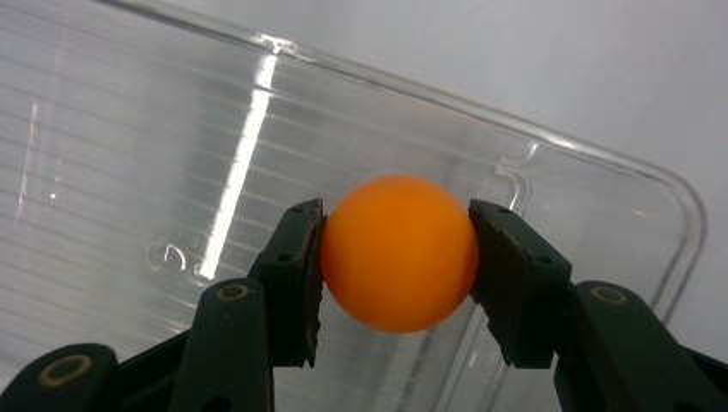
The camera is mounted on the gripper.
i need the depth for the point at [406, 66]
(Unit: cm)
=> Somewhere near 13.4 cm.
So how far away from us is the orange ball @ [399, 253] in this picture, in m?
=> It's about 0.079 m away.
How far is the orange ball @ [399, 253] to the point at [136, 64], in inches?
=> ~5.1 in
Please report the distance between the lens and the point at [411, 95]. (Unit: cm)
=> It's roughly 13.6 cm from the lens.
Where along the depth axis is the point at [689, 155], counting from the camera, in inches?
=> I'd say 5.2 in.
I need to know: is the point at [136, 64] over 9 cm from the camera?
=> Yes.
